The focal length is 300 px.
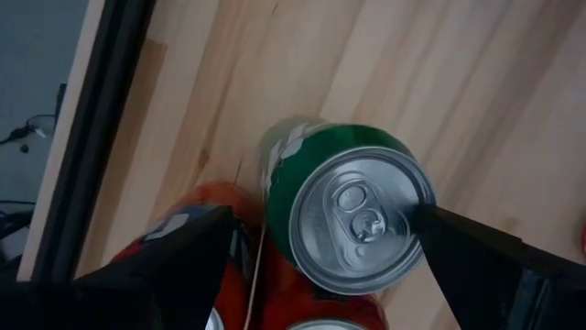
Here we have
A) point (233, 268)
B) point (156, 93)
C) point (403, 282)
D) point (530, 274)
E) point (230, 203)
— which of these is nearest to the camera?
point (530, 274)

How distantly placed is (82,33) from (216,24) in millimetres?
84

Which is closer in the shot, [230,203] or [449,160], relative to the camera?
[230,203]

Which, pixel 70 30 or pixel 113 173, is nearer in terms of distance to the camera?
pixel 113 173

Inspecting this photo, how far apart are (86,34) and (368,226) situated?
207mm

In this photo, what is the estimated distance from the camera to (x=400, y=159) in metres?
0.098

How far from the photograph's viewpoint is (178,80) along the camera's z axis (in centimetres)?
20.5

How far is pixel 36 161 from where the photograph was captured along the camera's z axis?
1047 mm

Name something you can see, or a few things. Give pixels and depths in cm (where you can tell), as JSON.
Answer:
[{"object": "green can", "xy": [352, 206], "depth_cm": 9.8}, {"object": "red cans", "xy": [237, 201]}]

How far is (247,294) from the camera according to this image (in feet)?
0.418

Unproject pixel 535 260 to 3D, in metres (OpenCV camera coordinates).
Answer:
(0.052, 0.020, 0.064)

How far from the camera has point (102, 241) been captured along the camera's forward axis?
0.754 feet

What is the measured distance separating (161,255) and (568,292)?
82 millimetres

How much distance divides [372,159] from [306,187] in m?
0.023

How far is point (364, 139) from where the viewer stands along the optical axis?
99 millimetres

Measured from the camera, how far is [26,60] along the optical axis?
0.983 m

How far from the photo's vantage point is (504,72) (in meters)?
0.206

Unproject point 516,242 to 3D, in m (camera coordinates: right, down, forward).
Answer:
(0.056, 0.019, 0.074)
